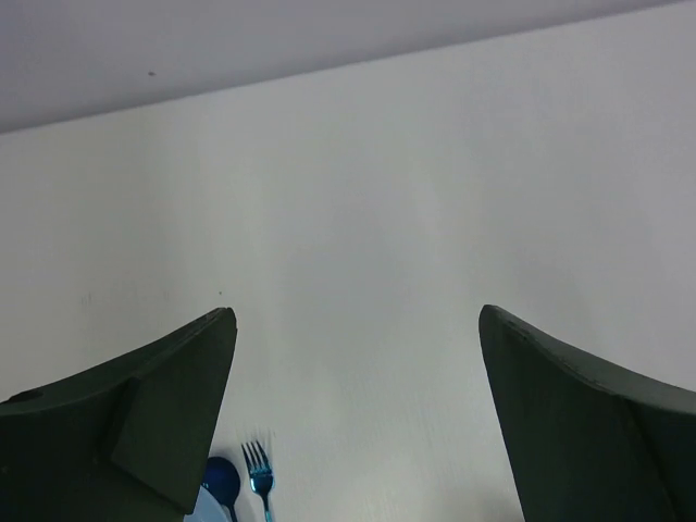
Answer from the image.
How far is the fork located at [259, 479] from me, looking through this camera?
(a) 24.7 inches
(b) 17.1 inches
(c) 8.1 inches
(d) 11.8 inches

b

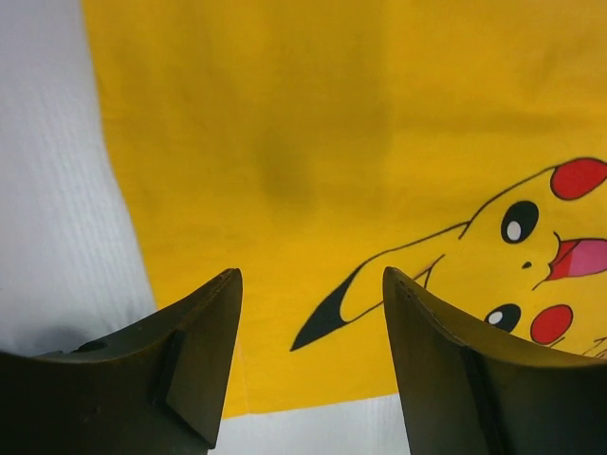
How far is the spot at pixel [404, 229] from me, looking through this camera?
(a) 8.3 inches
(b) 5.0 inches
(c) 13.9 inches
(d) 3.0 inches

a

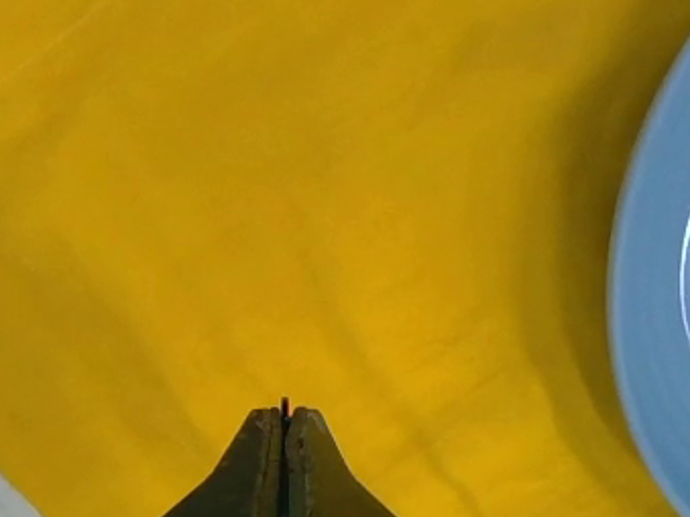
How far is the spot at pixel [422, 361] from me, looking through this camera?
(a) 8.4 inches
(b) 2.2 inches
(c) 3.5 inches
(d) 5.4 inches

a

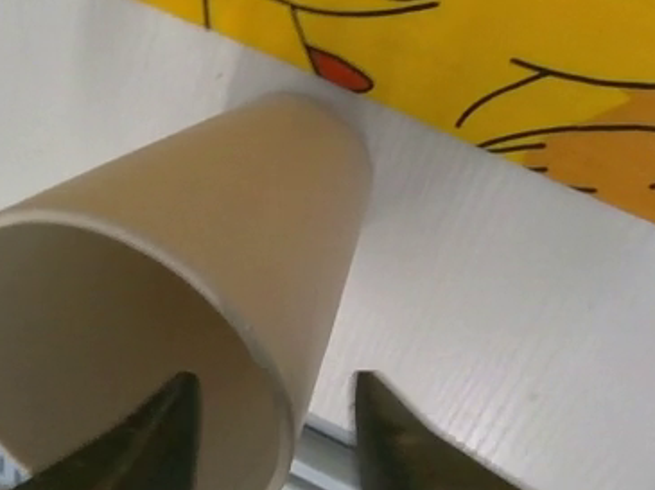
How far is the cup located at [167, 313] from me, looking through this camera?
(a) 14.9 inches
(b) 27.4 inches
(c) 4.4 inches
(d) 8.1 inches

d

